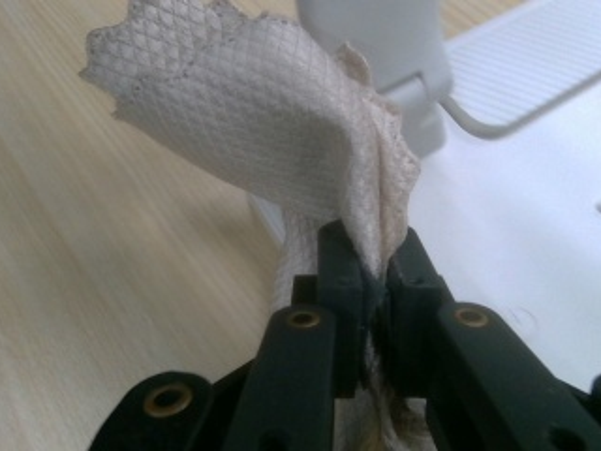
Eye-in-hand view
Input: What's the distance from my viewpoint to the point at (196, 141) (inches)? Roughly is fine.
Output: 3 in
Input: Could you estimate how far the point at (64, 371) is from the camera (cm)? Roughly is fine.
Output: 13 cm
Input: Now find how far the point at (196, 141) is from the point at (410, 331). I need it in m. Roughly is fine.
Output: 0.06 m
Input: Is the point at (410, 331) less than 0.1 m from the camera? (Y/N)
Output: Y
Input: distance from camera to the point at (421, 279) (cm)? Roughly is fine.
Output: 8 cm
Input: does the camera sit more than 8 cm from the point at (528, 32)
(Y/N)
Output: Y
